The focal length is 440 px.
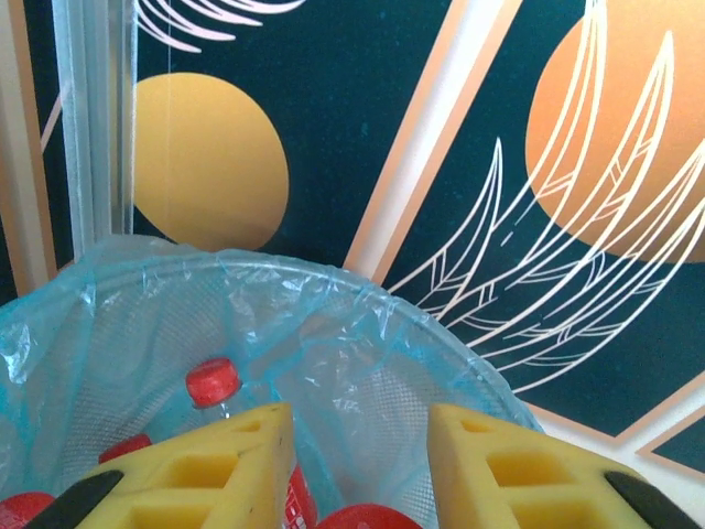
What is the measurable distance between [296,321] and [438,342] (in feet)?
0.270

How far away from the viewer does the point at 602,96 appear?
0.970 feet

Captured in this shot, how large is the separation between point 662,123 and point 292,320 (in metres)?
0.284

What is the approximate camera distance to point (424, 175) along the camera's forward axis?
0.354m

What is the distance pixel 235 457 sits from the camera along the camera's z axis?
0.069 m

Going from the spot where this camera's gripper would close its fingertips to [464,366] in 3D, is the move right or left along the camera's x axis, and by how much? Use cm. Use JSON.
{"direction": "right", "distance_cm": 6.1}

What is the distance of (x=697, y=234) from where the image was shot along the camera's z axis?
334 millimetres

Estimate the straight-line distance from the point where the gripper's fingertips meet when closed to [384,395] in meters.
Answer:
0.175

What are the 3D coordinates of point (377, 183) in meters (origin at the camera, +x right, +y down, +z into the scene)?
(0.023, -0.070, 0.367)

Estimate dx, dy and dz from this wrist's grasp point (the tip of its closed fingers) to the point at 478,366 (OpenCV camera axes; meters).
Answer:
(0.068, 0.020, 0.142)

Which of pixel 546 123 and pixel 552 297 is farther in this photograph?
pixel 552 297

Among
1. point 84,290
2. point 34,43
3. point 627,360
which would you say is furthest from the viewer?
point 627,360

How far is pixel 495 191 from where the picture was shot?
0.349m

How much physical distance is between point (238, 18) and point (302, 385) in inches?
10.45

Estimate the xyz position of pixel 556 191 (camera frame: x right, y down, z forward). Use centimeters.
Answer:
(16.1, -5.9, 33.9)

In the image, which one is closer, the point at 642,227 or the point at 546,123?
the point at 546,123

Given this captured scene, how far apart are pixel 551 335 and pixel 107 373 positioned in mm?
373

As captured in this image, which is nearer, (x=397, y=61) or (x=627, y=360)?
(x=397, y=61)

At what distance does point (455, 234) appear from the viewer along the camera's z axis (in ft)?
1.240

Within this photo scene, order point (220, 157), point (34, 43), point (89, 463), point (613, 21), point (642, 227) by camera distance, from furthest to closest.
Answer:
point (220, 157) > point (642, 227) > point (34, 43) > point (613, 21) > point (89, 463)

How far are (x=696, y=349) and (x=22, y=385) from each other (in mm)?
496

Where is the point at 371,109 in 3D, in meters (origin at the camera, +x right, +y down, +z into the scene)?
(0.016, -0.121, 0.333)

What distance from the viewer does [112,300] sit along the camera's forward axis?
19.9 centimetres

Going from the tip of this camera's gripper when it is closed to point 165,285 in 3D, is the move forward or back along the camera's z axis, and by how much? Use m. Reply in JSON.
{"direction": "forward", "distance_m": 0.122}

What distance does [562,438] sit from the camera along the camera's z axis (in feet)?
1.613

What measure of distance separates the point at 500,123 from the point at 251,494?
31.5cm

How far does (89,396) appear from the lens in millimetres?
212
